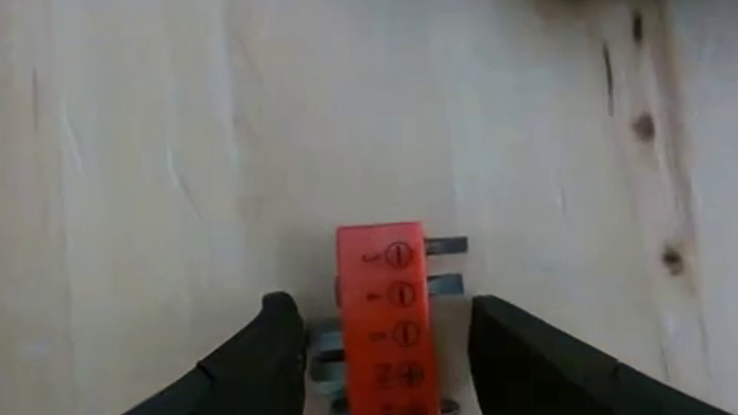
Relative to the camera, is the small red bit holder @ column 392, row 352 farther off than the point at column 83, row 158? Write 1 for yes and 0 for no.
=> 0
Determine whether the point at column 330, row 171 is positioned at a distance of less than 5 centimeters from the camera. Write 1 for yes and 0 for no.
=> 0
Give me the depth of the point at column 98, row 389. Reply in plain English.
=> About 10.8 centimeters from the camera.
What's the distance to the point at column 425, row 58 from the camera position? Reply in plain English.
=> Its depth is about 11.3 centimeters.
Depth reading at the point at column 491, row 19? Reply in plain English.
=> 11.4 centimeters from the camera.
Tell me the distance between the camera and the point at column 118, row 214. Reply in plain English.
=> The point at column 118, row 214 sits about 11.2 centimeters away.
